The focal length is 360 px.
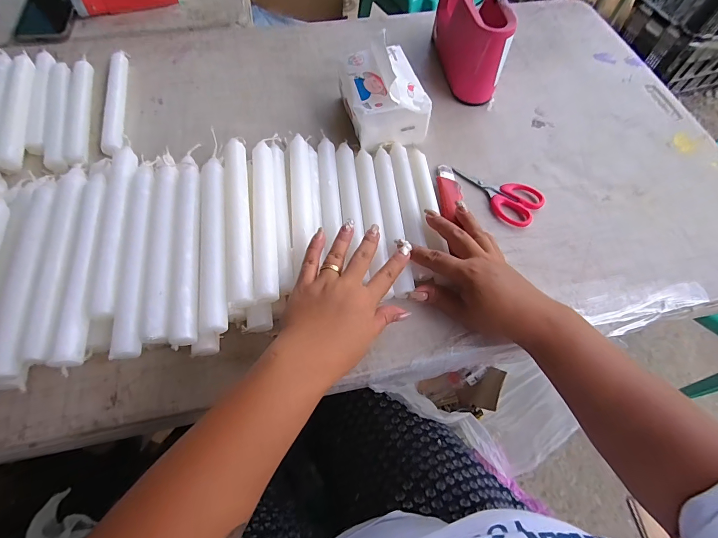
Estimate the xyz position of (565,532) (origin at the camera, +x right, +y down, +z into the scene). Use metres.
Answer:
(0.119, 0.152, 0.206)

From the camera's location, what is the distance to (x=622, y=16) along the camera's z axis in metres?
1.594

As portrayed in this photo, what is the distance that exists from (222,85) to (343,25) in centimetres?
23.4

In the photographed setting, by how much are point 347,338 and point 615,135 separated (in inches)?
19.17

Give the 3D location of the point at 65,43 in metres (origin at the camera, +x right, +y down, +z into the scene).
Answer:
(-0.457, -0.352, 0.558)

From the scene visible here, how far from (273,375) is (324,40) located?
1.800 ft

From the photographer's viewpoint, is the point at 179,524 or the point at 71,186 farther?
the point at 71,186

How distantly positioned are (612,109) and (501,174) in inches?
8.93

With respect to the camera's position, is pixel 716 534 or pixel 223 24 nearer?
pixel 716 534

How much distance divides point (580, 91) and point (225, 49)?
550mm

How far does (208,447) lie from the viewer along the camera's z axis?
0.229 meters

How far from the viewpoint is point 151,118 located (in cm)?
48.0

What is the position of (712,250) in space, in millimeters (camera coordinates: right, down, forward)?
(409, -22, 415)

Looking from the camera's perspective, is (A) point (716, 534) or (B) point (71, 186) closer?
(A) point (716, 534)

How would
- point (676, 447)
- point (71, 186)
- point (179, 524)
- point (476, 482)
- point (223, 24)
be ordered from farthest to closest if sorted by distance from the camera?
1. point (223, 24)
2. point (476, 482)
3. point (71, 186)
4. point (676, 447)
5. point (179, 524)

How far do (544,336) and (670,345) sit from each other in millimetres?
1202

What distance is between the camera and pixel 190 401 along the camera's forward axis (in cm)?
32.3

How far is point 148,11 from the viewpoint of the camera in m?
0.600

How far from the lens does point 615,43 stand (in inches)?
23.12

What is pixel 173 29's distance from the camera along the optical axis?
587 millimetres

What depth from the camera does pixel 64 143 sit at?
0.443 meters

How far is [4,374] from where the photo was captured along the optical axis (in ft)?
0.919

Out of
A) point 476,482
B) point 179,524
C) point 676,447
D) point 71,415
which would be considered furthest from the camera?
point 476,482
